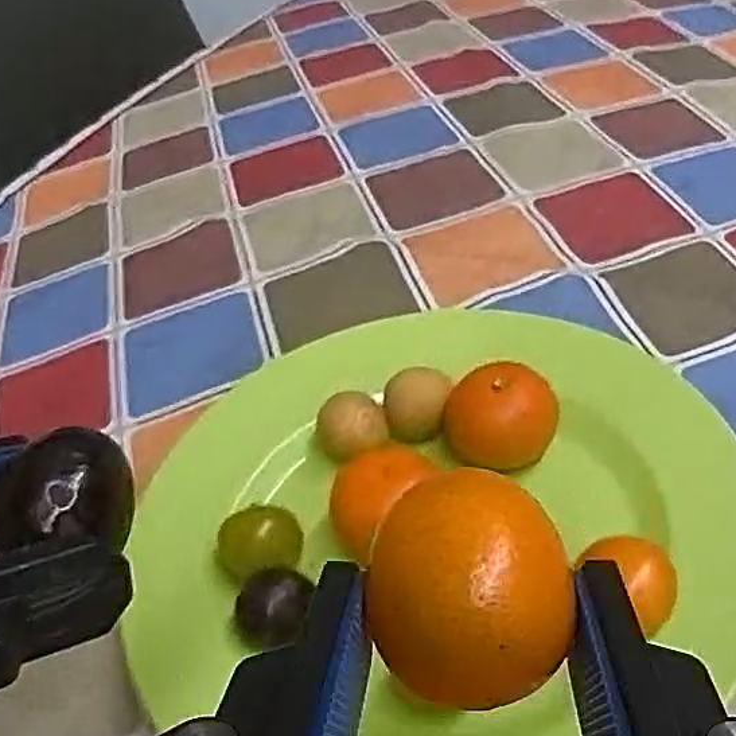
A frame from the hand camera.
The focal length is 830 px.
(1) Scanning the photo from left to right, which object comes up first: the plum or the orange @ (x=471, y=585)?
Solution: The plum.
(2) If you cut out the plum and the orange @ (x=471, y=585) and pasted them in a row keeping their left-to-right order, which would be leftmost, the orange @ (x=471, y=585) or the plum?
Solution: The plum.
